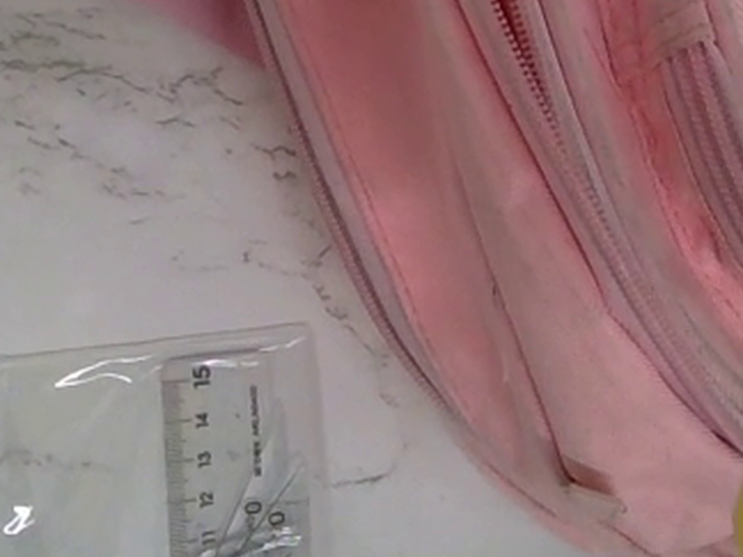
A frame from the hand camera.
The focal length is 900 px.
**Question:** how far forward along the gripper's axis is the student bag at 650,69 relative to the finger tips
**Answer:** 0.098 metres

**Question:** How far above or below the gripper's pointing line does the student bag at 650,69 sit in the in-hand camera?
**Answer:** up: 0.010 metres

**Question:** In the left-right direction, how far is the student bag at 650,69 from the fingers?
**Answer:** right: 0.071 metres

